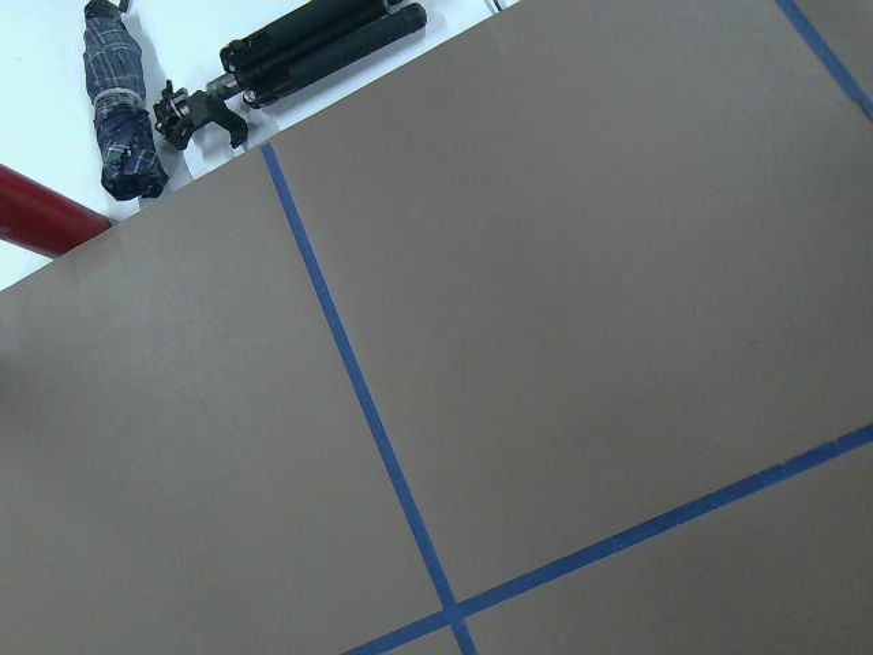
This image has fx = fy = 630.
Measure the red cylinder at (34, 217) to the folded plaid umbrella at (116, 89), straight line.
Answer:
about 16.9cm
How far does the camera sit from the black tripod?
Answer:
about 62.0cm
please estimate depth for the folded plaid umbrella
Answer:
about 65.6cm
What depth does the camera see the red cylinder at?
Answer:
about 58.1cm
